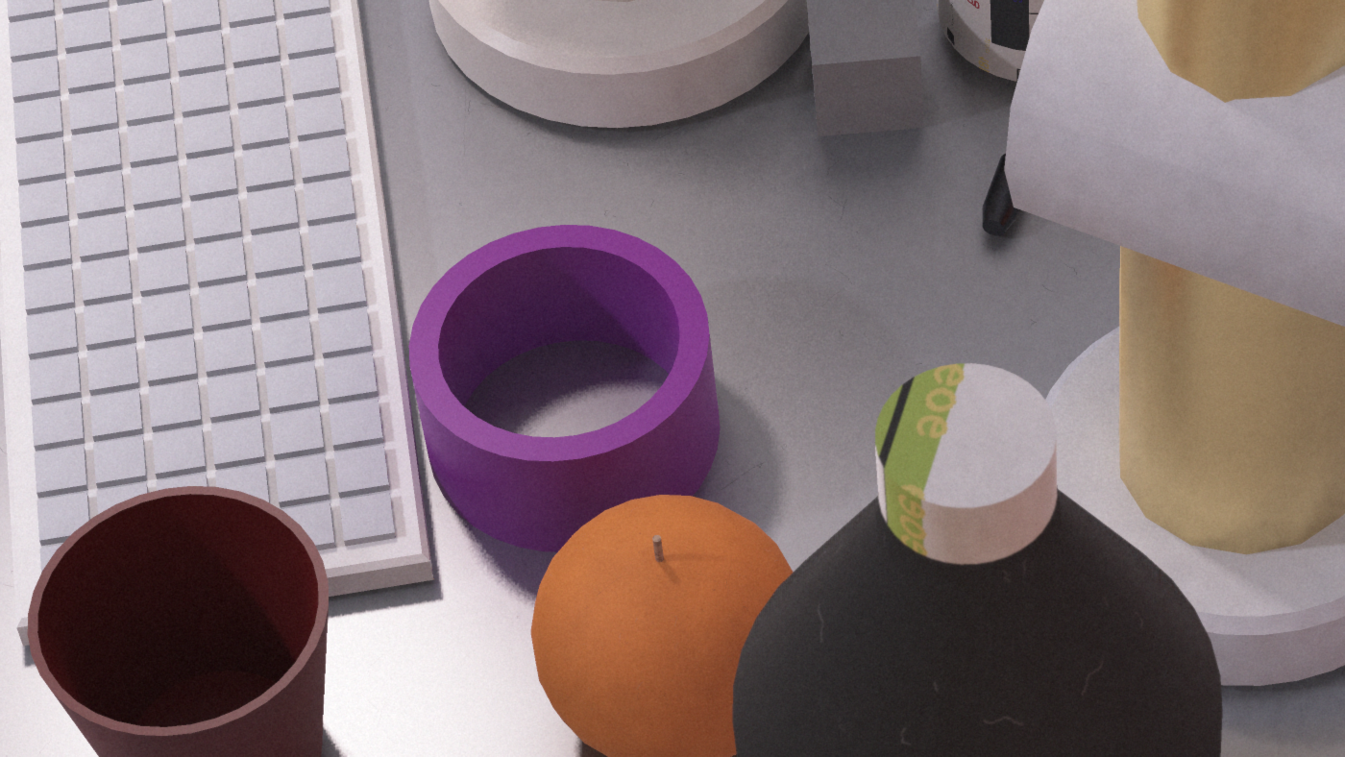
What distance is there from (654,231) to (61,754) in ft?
0.882

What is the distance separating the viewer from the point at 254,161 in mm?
1434

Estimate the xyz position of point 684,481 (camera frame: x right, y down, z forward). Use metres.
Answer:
(0.004, 0.032, 1.346)

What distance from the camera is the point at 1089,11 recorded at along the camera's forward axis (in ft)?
3.772

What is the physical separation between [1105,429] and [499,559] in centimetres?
19.5

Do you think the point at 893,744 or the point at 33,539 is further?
the point at 33,539

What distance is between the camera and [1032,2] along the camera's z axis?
55.57 inches

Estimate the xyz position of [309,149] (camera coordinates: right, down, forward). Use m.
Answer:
(-0.122, -0.077, 1.436)

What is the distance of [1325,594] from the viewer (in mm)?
1271

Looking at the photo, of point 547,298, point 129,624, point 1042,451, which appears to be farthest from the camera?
point 547,298

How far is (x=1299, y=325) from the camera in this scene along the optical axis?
119.9 centimetres

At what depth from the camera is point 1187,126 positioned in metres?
1.139

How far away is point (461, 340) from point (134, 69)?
18.0 centimetres

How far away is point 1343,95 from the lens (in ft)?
3.688

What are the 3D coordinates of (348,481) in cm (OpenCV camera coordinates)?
(-10.2, 3.3, 134.9)

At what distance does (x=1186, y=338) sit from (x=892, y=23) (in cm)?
24.9

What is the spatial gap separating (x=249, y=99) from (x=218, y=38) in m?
0.031

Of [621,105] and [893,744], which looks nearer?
[893,744]

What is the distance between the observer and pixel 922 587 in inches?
28.28

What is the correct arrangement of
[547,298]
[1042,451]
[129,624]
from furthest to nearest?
1. [547,298]
2. [129,624]
3. [1042,451]

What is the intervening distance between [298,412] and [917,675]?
2.174 feet

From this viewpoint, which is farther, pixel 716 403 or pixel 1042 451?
pixel 716 403

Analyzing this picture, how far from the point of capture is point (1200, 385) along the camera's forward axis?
1.224m
